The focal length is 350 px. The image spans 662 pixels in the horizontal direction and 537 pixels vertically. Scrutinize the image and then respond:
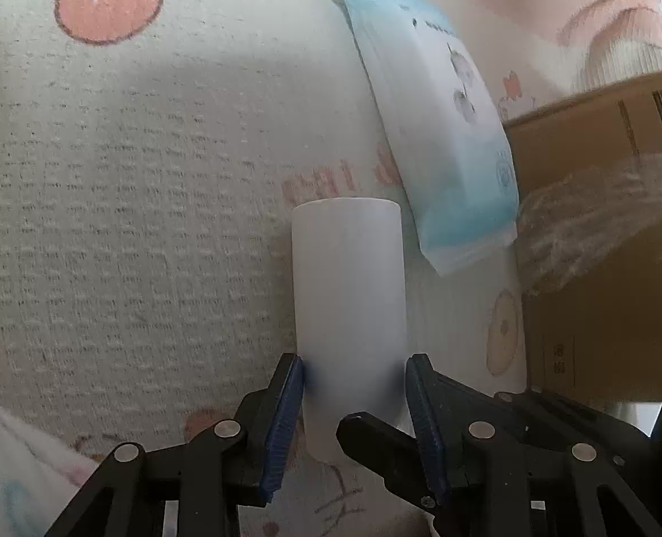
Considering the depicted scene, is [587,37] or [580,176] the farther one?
[587,37]

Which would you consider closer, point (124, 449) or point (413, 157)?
point (124, 449)

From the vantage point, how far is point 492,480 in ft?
0.186

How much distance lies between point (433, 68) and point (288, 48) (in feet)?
0.258

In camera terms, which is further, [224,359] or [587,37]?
[587,37]

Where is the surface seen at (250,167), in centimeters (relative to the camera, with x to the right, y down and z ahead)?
(-3.5, -4.3, 14.4)

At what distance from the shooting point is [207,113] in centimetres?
13.4

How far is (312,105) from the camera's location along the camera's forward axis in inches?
6.49

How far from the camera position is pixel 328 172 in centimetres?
16.7

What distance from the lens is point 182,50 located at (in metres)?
0.128

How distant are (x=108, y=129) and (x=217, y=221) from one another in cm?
6.1

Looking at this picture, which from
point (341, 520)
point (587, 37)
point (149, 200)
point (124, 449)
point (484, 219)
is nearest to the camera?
point (124, 449)

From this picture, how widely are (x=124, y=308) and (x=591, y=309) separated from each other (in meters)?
0.279

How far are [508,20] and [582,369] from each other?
0.460 meters

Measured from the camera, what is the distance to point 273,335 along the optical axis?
0.471 ft

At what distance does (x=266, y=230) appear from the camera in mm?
146

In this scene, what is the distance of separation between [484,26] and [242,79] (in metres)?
0.333

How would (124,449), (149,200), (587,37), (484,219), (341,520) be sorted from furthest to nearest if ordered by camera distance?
(587,37) > (484,219) > (341,520) > (149,200) > (124,449)

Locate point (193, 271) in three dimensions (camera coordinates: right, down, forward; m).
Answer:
(-0.053, 0.001, 0.128)

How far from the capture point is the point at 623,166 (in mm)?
170

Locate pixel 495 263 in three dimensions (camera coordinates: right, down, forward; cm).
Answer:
(12.2, -0.4, 24.1)

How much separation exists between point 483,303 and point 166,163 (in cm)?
21.3

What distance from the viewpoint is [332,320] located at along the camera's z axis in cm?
11.8
